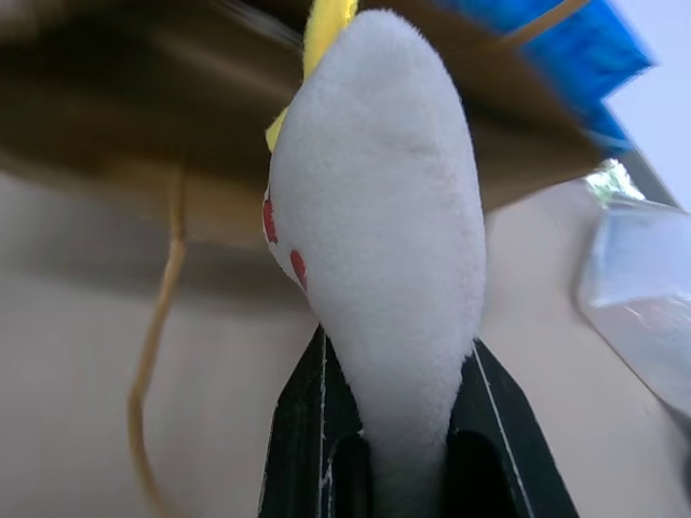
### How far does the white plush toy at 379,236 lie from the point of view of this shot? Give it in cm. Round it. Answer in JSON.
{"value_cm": 6}

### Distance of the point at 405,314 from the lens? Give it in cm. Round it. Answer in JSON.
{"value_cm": 6}

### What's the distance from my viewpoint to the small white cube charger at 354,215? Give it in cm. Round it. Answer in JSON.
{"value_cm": null}

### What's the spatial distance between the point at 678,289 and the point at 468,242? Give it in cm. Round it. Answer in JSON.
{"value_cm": 36}

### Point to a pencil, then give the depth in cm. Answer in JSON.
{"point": null, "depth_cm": null}

